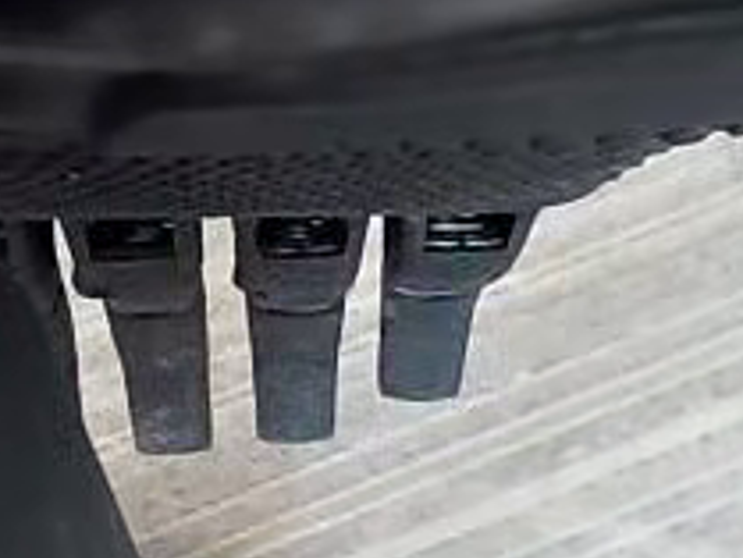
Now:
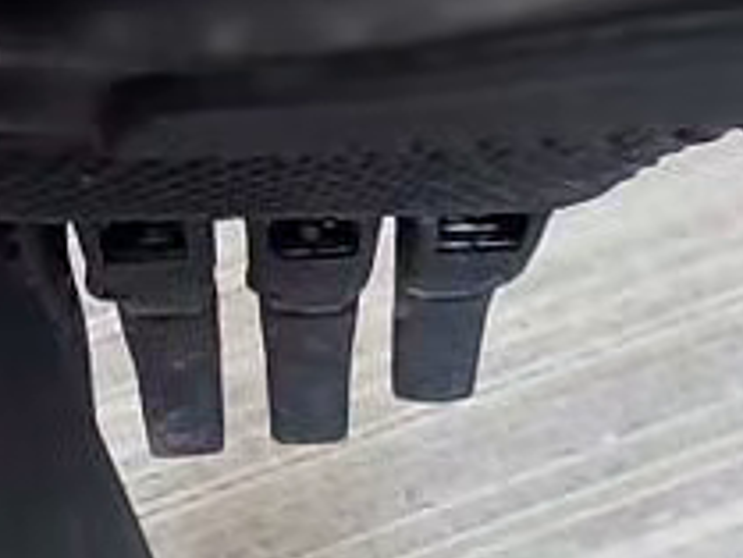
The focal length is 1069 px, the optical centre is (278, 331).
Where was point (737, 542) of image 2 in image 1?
[644, 476]
